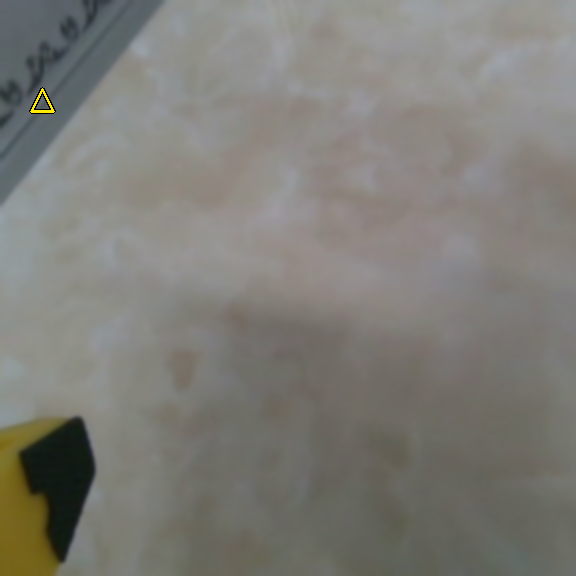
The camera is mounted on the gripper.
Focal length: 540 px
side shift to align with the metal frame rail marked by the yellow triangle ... 18.0 cm to the left
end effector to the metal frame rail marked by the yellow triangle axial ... 24.8 cm
